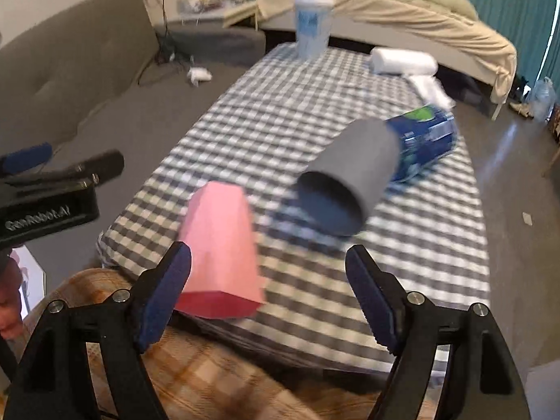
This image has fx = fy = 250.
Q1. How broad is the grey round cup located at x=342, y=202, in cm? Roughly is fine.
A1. 6 centimeters

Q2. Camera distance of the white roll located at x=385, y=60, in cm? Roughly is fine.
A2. 41 centimeters

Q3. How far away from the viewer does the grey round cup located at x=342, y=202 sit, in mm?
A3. 224 millimeters

